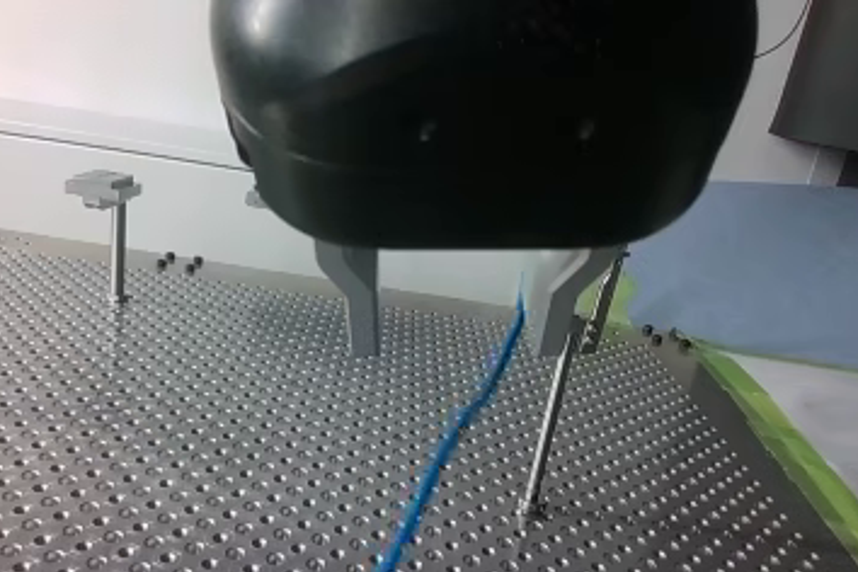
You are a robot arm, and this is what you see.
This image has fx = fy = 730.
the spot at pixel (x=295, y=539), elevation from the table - 0 inches
